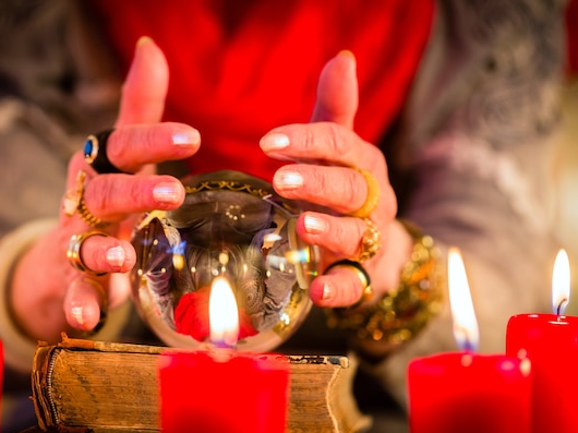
which one closer to camera, the gold bracelet at (400, 300) or the gold ring at (80, 205)? Answer: the gold ring
Tell me the distance between the camera and the blue gemstone ring at (99, 153). Answer: 0.582 meters
depth of pixel (375, 89) Answer: 0.889 meters
Do you think the glass sphere at (227, 251) or pixel (396, 262) is closer to the camera? Answer: the glass sphere at (227, 251)
How far back from the lens is the old book at (133, 393)? Answer: 0.507 meters
Measure how far the gold ring at (80, 205) and the glass sphere at (227, 251) are from each other. Answer: 0.113 meters
